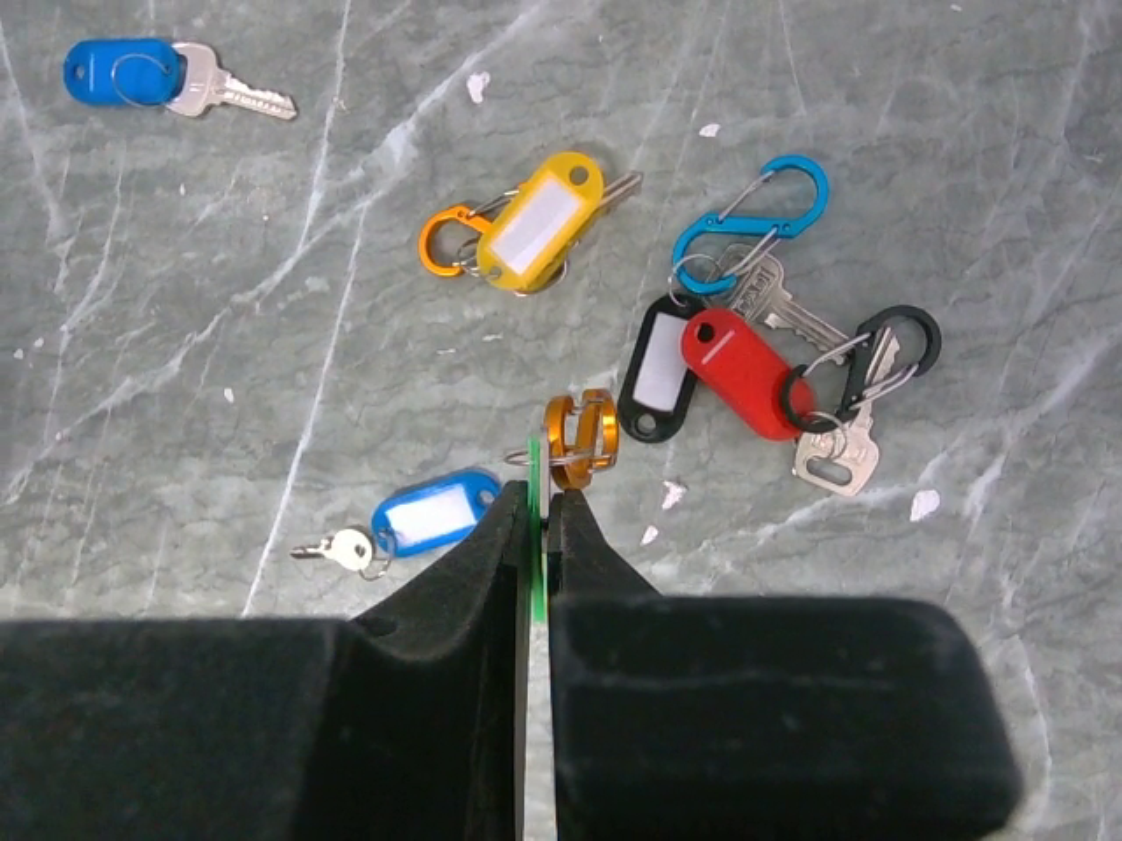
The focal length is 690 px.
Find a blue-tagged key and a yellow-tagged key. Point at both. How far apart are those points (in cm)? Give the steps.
Blue-tagged key: pixel (123, 70), depth ≈ 23.7 cm
Yellow-tagged key: pixel (532, 235), depth ≈ 21.4 cm
Offset in the image plane ≈ 15.8 cm
Depth offset = 23.7 - 21.4 = 2.3 cm
Straight-line distance = sqrt(offset in the image plane^2 + depth offset^2) = sqrt(15.8^2 + 2.3^2) = 16.0 cm
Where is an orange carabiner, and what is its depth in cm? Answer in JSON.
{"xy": [461, 214], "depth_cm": 22.5}
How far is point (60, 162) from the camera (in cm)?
25.5
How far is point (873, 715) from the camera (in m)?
0.03
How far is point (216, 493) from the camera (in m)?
0.26
